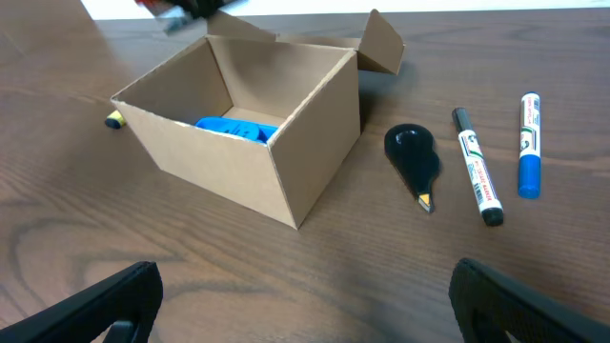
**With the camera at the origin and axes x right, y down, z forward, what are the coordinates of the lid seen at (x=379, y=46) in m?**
[0.075, -0.120, 0.298]

